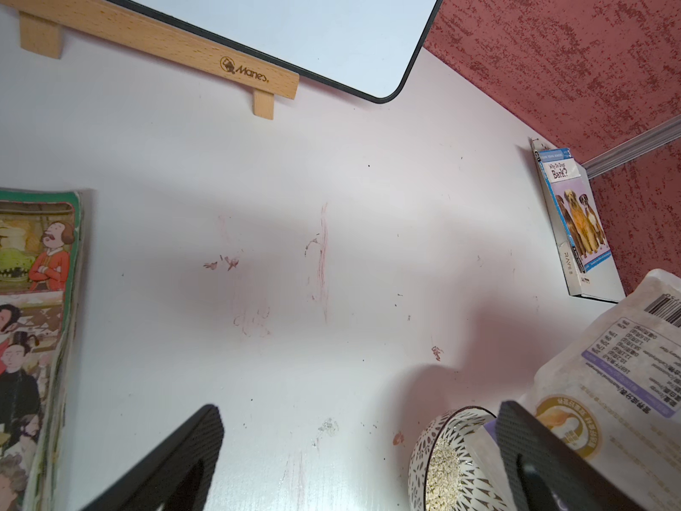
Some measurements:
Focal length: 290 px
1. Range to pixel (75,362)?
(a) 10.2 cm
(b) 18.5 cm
(b)
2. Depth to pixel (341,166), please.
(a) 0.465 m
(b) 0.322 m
(b)
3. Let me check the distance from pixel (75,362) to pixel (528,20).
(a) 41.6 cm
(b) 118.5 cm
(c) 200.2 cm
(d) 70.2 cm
(d)
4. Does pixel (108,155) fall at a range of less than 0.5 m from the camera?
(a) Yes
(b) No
(a)
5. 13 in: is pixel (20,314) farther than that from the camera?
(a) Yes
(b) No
(b)
